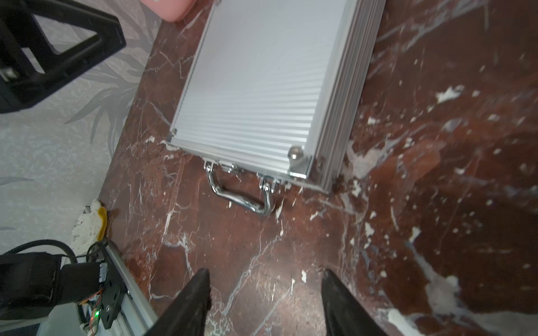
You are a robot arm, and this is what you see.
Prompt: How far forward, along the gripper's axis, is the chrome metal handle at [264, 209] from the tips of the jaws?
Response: 4.1 in.

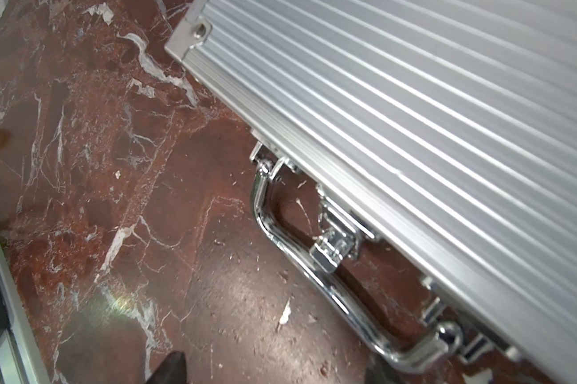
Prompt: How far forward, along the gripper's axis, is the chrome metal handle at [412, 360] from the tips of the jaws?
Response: 0.7 in.

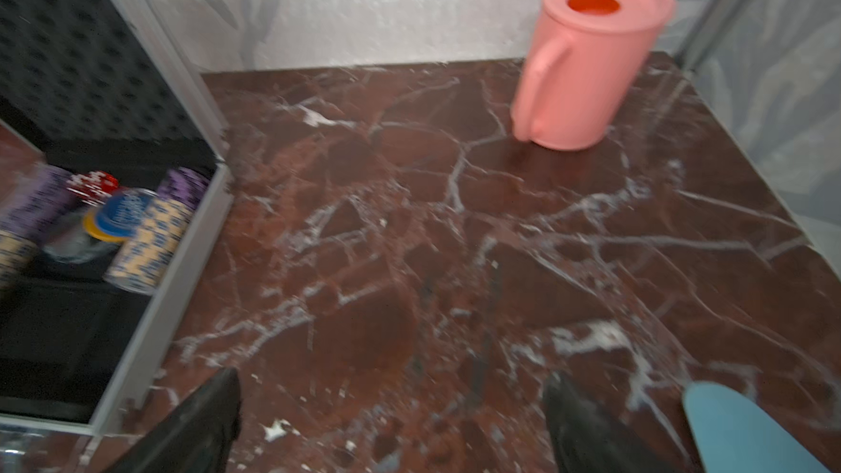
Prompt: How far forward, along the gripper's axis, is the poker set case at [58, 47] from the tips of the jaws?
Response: 8.4 in.

